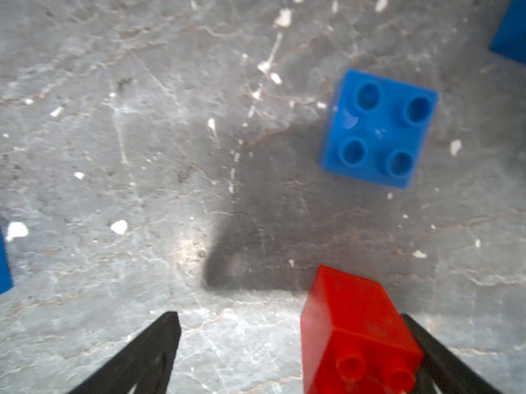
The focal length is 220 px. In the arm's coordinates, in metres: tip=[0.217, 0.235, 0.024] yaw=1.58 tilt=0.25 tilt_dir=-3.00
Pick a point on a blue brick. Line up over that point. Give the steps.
Blue brick: pixel (380, 111)
Spot straight below the gripper: (291, 296)
Gap right in the image ≈ 0.029 m
Gap up in the image ≈ 0.080 m
Image right, in the arm's axes = (cos(yaw), sin(yaw)) = (cos(1.58), sin(1.58)) = (-0.009, 1.000)
Image up, in the arm's axes = (-sin(yaw), cos(yaw)) = (-1.000, -0.009)
Move = gap right × image right + gap up × image up = 0.029 × (-0.009, 1.000) + 0.080 × (-1.000, -0.009) = (-0.080, 0.028) m
Target = tip + move = (0.217, 0.235) + (-0.080, 0.028) = (0.137, 0.263) m
Length of the move = √((-0.080)² + 0.028²) = 0.085 m
Already lined up (within 0.02 m)? 0.085 ≥ 0.02, so no
